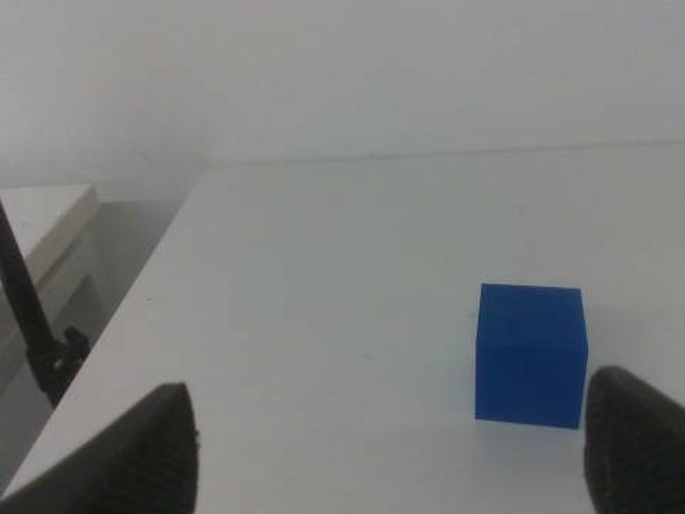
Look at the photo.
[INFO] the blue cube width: 5.0 centimetres.
